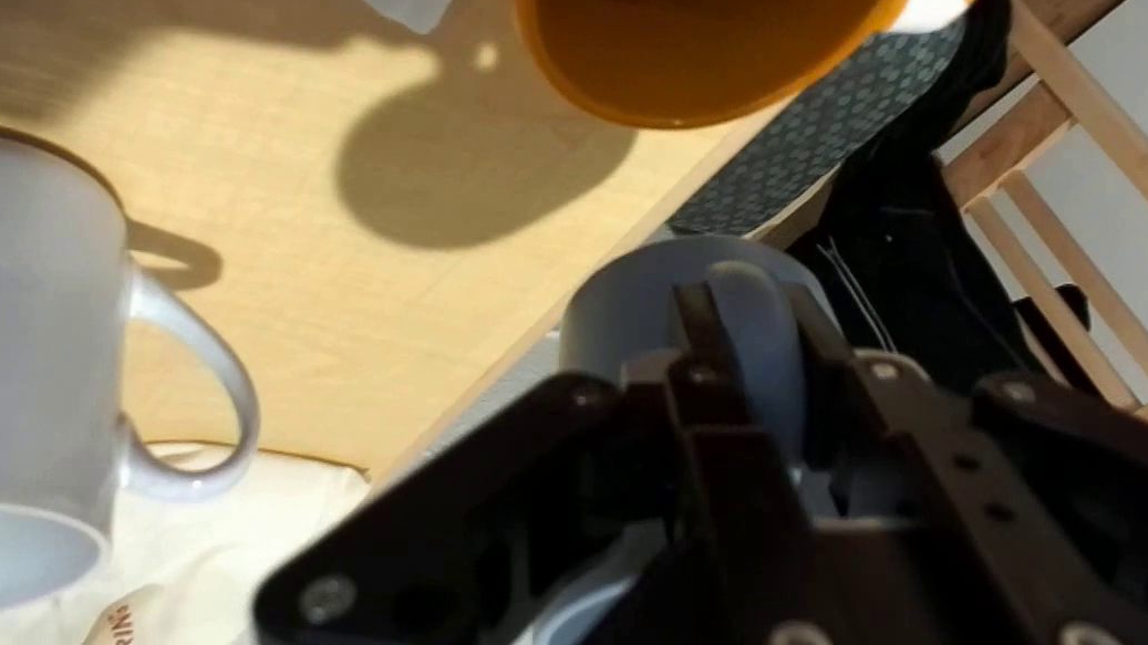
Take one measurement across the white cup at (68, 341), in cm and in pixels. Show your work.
True size ≈ 13.0 cm
Endpoints: (68, 160), (68, 585)
Apparent size = 585 - 160 = 425 px
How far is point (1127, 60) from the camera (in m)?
1.703
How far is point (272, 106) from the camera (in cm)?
27.9
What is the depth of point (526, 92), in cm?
30.2
